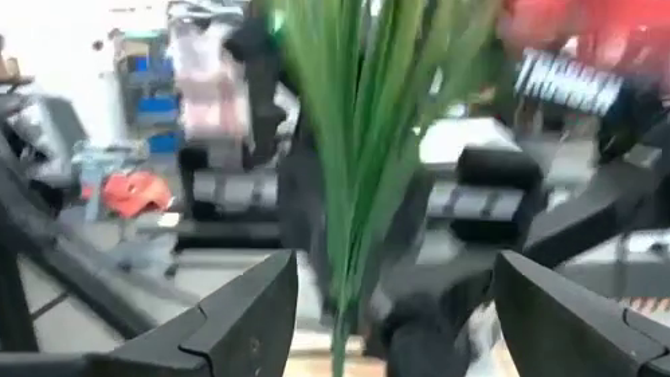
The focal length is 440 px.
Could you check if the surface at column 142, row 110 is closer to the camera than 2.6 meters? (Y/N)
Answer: N
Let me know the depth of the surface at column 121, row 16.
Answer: It's 385.1 centimeters away.
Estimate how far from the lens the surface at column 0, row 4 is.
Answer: It's about 334.1 centimeters away.
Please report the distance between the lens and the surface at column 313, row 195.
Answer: Looks like 20.3 centimeters.
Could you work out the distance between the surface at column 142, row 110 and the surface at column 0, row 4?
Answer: approx 119.8 centimeters
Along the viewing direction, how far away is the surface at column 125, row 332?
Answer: Maybe 36.6 centimeters.
